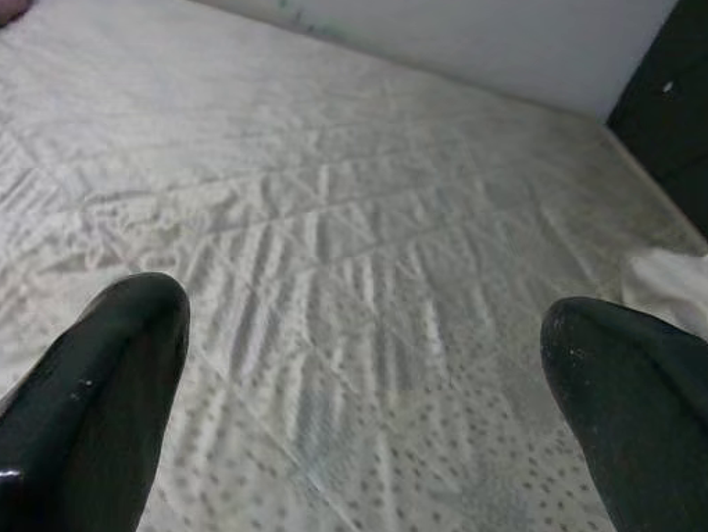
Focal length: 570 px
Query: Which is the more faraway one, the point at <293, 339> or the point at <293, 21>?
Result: the point at <293, 21>
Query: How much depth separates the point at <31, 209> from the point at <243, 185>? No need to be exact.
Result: approximately 15 cm
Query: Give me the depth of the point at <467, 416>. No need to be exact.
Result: approximately 54 cm
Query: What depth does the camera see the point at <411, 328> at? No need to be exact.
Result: approximately 62 cm
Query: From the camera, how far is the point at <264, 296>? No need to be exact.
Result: approximately 58 cm
